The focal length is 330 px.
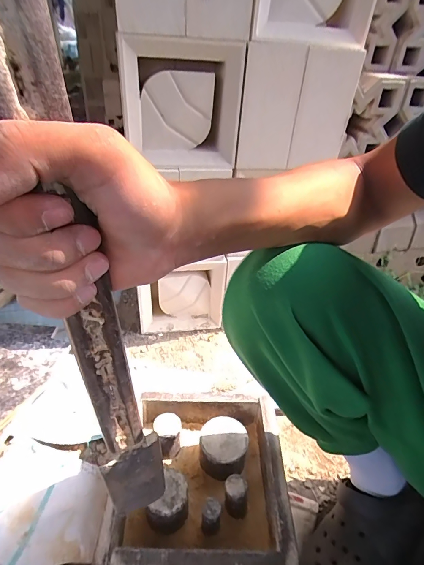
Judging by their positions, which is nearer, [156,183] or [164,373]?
[156,183]

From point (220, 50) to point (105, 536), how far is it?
70.9 cm

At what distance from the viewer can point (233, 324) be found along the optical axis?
303 mm

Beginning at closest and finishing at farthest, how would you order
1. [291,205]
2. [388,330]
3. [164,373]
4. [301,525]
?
[291,205], [388,330], [301,525], [164,373]

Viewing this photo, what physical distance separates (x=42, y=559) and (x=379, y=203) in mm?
625

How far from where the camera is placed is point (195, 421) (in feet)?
1.927

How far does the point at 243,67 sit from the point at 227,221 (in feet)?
1.575

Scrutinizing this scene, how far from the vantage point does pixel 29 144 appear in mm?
117

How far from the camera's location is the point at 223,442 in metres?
0.503

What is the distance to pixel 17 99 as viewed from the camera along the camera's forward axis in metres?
0.124

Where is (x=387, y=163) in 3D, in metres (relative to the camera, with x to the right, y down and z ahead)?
(0.157, -0.107, 0.299)

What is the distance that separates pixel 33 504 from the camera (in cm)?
52.0

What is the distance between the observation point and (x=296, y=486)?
572 millimetres

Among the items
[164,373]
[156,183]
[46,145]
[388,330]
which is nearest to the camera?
[46,145]

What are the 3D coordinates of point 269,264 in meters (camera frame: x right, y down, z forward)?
(0.046, -0.014, 0.267)

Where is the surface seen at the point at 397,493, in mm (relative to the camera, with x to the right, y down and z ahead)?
(253, 287, 457)

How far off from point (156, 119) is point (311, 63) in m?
0.286

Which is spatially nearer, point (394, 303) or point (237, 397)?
point (394, 303)

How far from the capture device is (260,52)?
1.838 ft

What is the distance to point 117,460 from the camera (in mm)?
283

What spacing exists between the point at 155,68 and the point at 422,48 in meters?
0.720

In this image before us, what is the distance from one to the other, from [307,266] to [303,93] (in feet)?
1.561

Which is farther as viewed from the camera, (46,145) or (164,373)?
(164,373)
